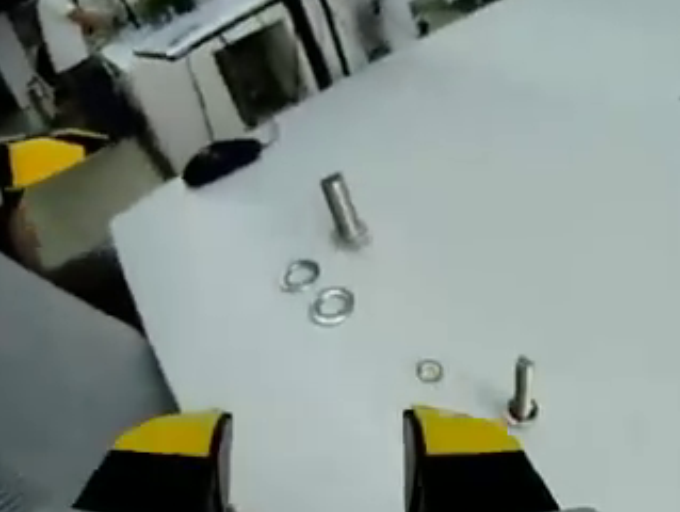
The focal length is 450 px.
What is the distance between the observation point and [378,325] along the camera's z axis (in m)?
0.32

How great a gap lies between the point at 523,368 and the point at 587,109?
372 mm

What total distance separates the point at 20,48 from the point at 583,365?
5.28 meters

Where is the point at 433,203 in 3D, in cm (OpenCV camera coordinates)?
(8.6, -4.7, 40.3)

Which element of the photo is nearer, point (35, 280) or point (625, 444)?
point (625, 444)

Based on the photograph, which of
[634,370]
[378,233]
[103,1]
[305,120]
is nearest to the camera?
[634,370]

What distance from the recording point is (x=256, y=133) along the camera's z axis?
0.65 metres

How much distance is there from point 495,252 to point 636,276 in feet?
0.37

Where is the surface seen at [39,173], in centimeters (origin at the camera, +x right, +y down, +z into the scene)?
(-18.3, -4.7, 22.8)

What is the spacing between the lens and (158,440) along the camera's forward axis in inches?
3.47

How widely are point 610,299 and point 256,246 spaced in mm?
317

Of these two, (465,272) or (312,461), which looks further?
(465,272)

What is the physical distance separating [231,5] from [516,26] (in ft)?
1.67

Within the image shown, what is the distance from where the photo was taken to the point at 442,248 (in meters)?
0.36

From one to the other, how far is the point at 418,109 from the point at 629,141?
0.27 metres

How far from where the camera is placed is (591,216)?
328 mm

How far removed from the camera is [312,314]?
348mm

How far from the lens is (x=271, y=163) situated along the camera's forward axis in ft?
1.83

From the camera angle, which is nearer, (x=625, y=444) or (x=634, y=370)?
(x=625, y=444)

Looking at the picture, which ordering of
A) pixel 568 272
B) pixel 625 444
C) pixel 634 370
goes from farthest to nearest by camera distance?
pixel 568 272 > pixel 634 370 > pixel 625 444

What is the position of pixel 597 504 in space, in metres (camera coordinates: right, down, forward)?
(0.137, 0.133, 0.182)

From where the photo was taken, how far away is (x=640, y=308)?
0.26m

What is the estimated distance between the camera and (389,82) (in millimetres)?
644
